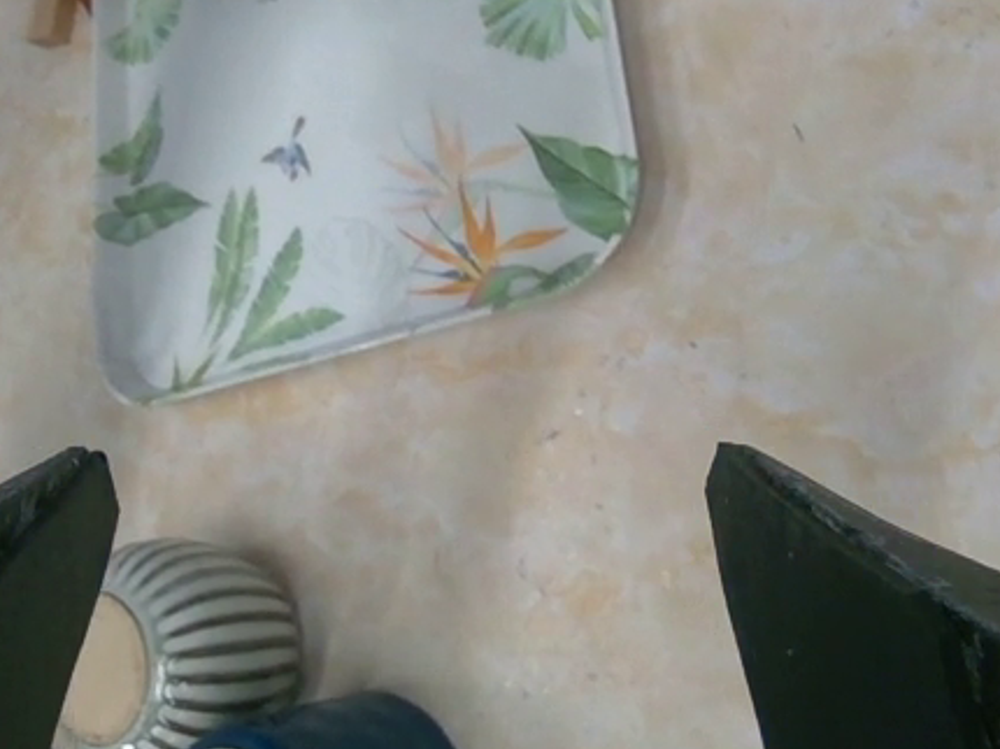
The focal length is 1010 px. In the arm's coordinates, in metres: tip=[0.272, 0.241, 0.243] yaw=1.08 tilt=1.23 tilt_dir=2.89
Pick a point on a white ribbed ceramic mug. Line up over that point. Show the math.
White ribbed ceramic mug: at (191, 650)
Spot straight below the gripper: (799, 553)
Offset right in the picture ~ -0.215 m
Offset up in the picture ~ -0.032 m
Picture right, in the arm's axes = (cos(yaw), sin(yaw)) = (cos(1.08), sin(1.08)) = (0.471, 0.882)
Picture up, in the arm's axes = (-sin(yaw), cos(yaw)) = (-0.882, 0.471)
Move = offset right * picture right + offset up * picture up = -0.215 * (0.471, 0.882) + (-0.032) * (-0.882, 0.471) = (-0.073, -0.205) m
Target = tip + move = (0.272, 0.241) + (-0.073, -0.205) = (0.199, 0.036) m
Distance to move = sqrt((-0.073)**2 + (-0.205)**2) = 0.218 m
Lined up already (within 0.02 m)? 0.218 >= 0.02, so no
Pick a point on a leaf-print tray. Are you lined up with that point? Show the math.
Leaf-print tray: at (370, 161)
Spot straight below the gripper: (799, 553)
Offset right in the picture ~ -0.170 m
Offset up in the picture ~ 0.182 m
Picture right, in the arm's axes = (cos(yaw), sin(yaw)) = (cos(1.08), sin(1.08)) = (0.471, 0.882)
Picture up, in the arm's axes = (-sin(yaw), cos(yaw)) = (-0.882, 0.471)
Move = offset right * picture right + offset up * picture up = -0.170 * (0.471, 0.882) + 0.182 * (-0.882, 0.471) = (-0.241, -0.064) m
Target = tip + move = (0.272, 0.241) + (-0.241, -0.064) = (0.031, 0.177) m
Distance to move = sqrt((-0.241)**2 + (-0.064)**2) = 0.249 m
Lined up (within 0.02 m)? 0.249 >= 0.02, so no
